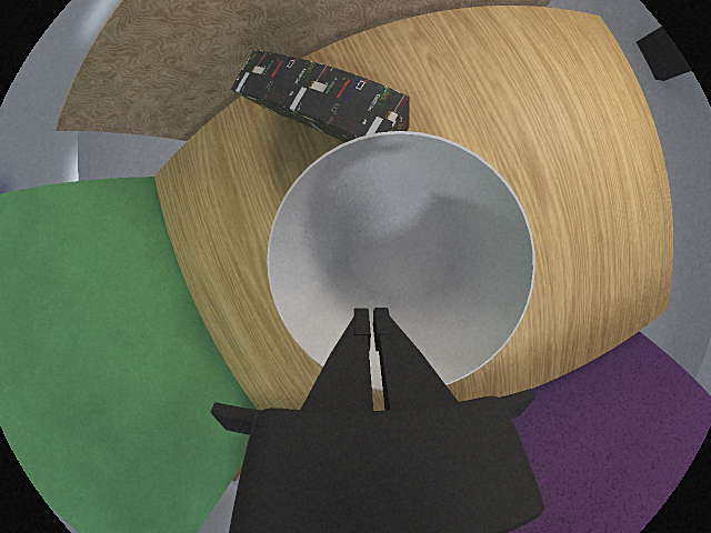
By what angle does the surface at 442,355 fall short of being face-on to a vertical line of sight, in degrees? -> ~85°
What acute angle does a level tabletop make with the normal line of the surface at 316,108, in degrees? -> ~90°
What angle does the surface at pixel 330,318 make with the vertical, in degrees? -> ~8°
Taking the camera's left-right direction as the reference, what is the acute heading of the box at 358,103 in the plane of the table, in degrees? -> ~29°
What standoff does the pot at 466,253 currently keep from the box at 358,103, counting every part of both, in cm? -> ~0.9 cm
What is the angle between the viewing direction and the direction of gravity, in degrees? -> ~19°
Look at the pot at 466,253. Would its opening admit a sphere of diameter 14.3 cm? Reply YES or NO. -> YES
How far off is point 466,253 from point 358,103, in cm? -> ~23.7 cm
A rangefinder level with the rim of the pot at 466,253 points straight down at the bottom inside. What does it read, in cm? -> ~16.9 cm
